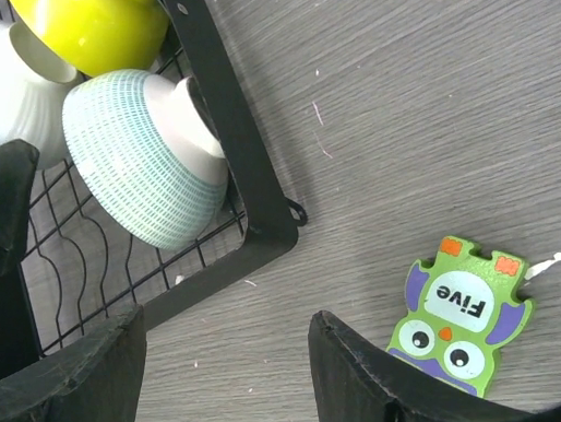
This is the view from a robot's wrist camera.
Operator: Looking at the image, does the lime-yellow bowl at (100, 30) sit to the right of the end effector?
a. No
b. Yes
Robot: a.
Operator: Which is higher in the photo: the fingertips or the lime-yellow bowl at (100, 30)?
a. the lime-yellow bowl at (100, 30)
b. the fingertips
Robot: a.
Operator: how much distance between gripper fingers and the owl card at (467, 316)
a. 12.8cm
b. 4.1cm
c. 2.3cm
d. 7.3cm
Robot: a.
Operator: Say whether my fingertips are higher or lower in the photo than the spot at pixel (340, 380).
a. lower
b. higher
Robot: b.
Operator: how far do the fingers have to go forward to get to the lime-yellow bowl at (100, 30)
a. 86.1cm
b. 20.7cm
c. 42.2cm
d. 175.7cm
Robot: b.
